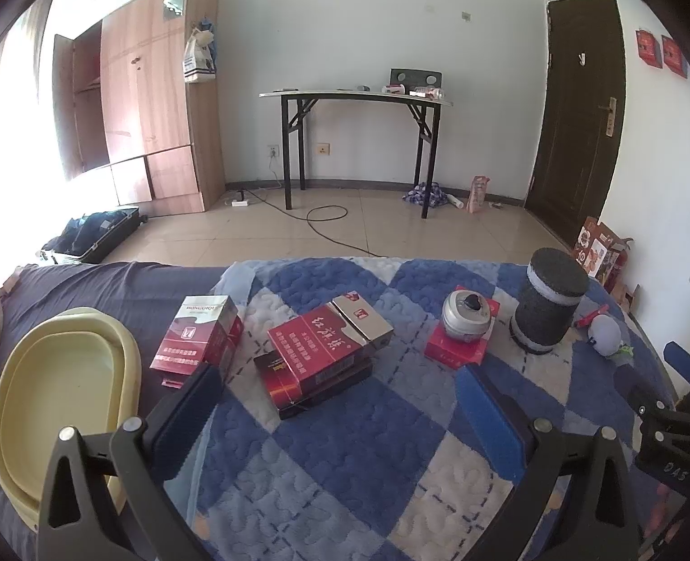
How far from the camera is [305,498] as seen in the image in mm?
163

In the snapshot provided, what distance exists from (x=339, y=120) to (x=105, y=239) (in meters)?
1.712

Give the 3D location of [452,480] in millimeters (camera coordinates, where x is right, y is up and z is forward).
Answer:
(89, -162, 169)

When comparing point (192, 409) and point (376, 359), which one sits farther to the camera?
point (376, 359)

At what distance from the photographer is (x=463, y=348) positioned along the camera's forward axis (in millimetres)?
245

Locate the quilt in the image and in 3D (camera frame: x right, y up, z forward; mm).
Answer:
(340, 462), at (-3, -145, 187)

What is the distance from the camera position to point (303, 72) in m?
1.457

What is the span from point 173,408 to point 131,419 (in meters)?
0.016

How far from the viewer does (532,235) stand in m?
1.612

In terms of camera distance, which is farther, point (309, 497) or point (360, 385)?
point (360, 385)

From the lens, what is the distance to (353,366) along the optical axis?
22.6 centimetres

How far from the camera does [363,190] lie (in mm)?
1960

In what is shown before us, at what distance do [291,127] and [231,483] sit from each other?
1.801 metres

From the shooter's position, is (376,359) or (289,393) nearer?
(289,393)

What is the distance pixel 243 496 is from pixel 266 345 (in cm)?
15.4

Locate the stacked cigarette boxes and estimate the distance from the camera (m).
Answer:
[326, 349], 0.215 m

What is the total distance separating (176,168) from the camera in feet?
4.624

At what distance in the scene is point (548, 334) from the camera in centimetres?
23.0

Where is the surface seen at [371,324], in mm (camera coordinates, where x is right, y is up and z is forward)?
(23, -37, 235)

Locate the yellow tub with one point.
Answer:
[64,390]
